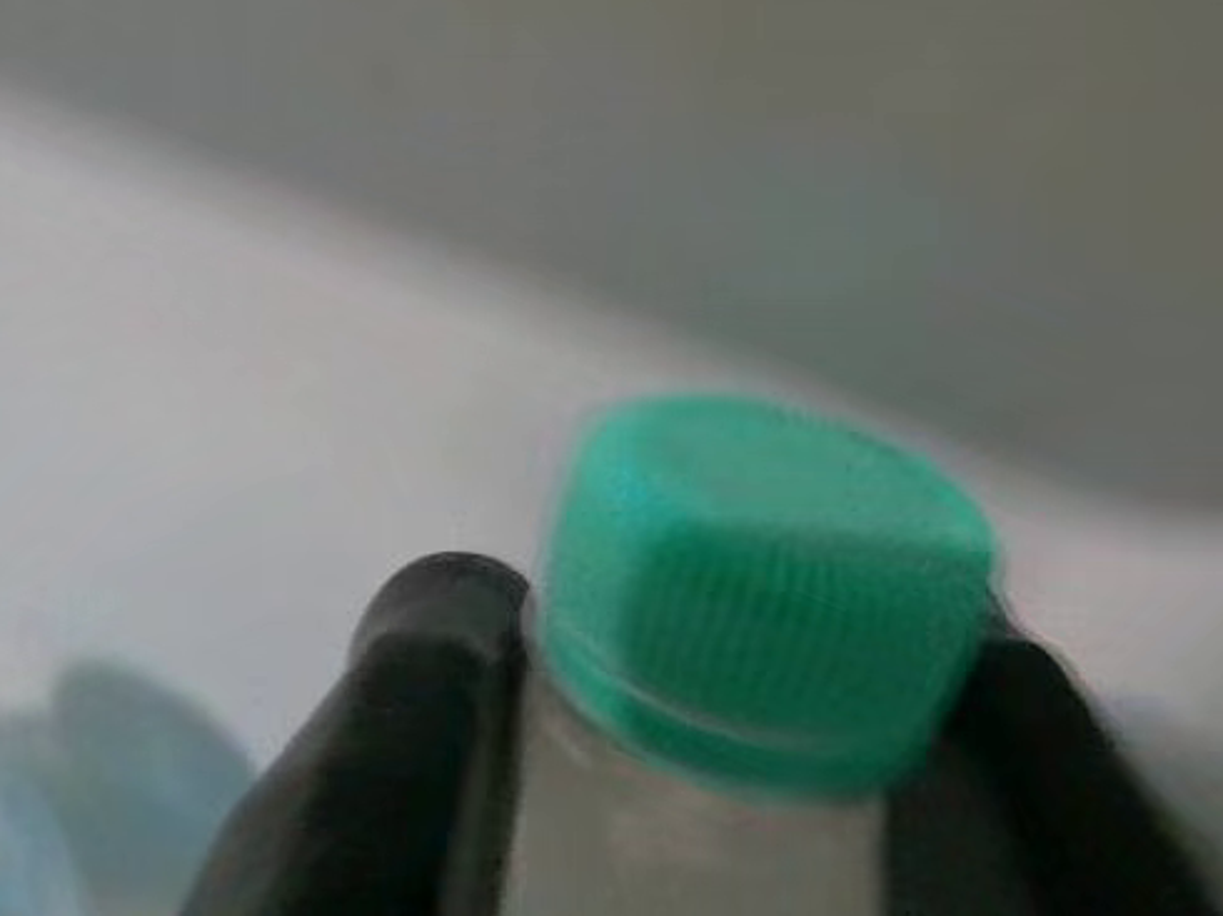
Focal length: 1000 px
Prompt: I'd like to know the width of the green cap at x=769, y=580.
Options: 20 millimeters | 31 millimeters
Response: 31 millimeters

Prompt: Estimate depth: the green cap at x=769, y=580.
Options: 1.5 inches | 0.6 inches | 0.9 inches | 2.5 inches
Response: 2.5 inches

